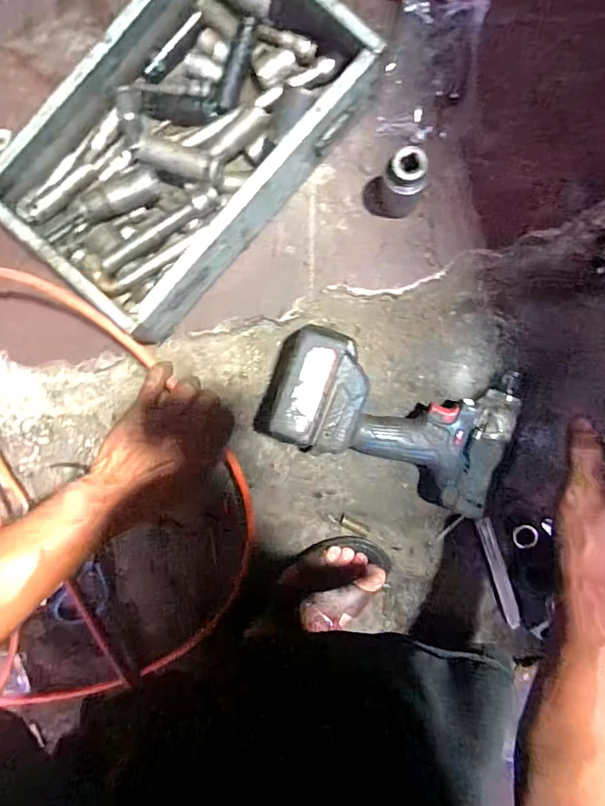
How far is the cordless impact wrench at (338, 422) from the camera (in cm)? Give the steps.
Opposite edges: (274, 364), (505, 451)
True size across the view ≈ 24.7 cm
Size in the image = √((505 − 274)² + (451 − 364)²) = 247 px
Focal length ≈ 480 px
Depth = focal length × true size / size in the image = 480 × 24.7 / 247 = 48.0 cm
